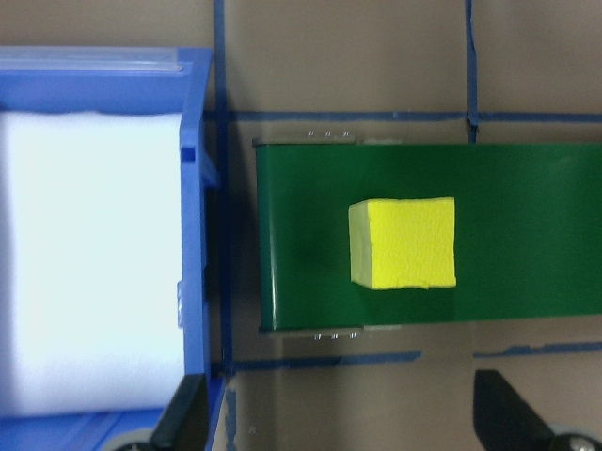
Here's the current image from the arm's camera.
the yellow block at [404, 244] distance from lens (centimeters):
30.0
lens-to-spot at pixel [551, 26] distance (centimeters):
43.5
range to the spot at pixel [236, 155] (centimeters):
40.6
